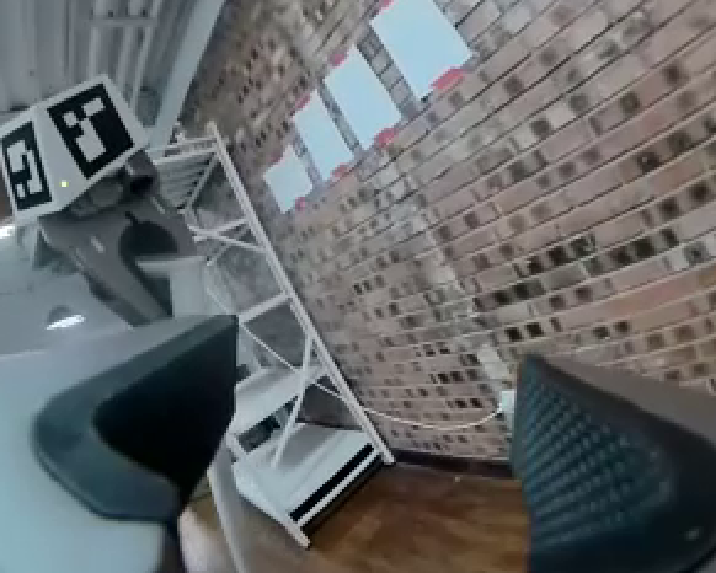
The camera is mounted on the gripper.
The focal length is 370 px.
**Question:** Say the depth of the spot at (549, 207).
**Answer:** The depth is 0.85 m.

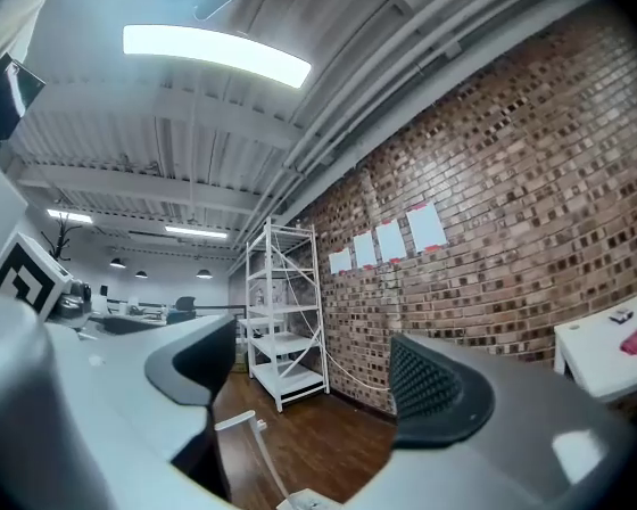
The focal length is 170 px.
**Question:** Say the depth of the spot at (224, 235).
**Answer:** The depth is 3.12 m.

